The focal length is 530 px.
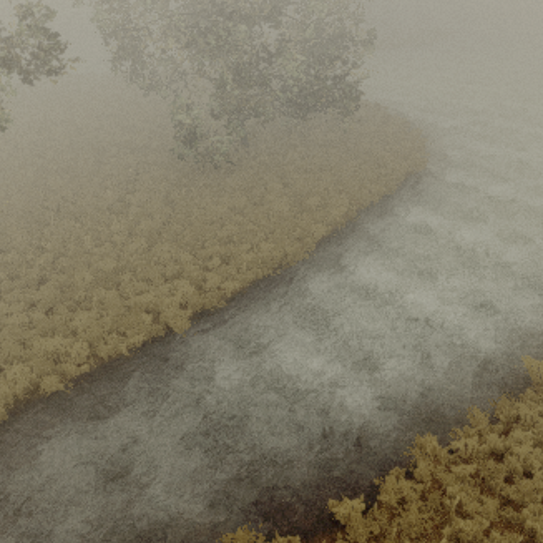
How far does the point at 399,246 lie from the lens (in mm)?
19868

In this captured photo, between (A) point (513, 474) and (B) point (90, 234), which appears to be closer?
(A) point (513, 474)

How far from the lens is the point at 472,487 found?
10848mm

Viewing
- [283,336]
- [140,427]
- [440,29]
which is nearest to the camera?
[140,427]

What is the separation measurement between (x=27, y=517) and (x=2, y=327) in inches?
263

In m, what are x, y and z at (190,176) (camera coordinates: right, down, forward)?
(-4.01, -4.67, 25.41)

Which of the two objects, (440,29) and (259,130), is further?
(440,29)

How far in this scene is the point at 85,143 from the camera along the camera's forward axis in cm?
3230

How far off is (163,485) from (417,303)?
936cm

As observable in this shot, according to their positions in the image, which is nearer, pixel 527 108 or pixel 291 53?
pixel 291 53

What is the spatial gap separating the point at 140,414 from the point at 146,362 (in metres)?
1.85

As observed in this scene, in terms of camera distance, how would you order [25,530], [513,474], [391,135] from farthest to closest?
[391,135]
[513,474]
[25,530]

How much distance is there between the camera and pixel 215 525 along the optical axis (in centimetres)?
1044

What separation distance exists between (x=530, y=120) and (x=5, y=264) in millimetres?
31116

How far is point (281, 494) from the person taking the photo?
11.0 metres

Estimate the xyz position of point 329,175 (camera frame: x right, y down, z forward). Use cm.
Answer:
(271, -467, 2525)

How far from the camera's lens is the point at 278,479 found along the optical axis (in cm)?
1131

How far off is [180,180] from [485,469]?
62.3 feet

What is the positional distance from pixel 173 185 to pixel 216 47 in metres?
6.38

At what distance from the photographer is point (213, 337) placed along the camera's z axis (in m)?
15.4
